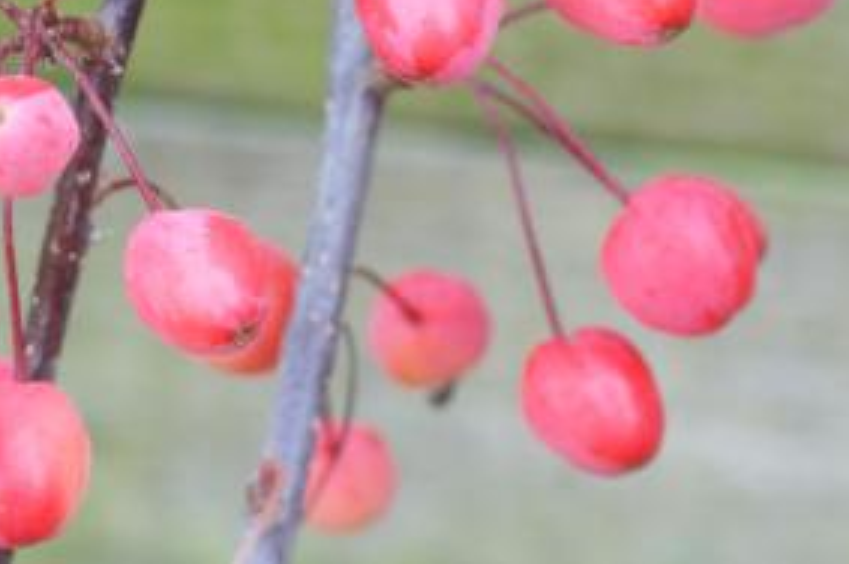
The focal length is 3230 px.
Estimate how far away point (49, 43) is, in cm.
27.3
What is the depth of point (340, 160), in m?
0.318
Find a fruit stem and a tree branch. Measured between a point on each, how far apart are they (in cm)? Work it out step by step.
Fruit stem: pixel (523, 211), depth ≈ 35.0 cm
Tree branch: pixel (337, 154), depth ≈ 31.8 cm
Difference in the image plane ≈ 2.2 cm
Depth difference = 35.0 - 31.8 = 3.2 cm
Straight-line distance = √(difference in the image plane² + depth difference²) = √(2.2² + 3.2²) = 3.9 cm
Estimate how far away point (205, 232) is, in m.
0.278
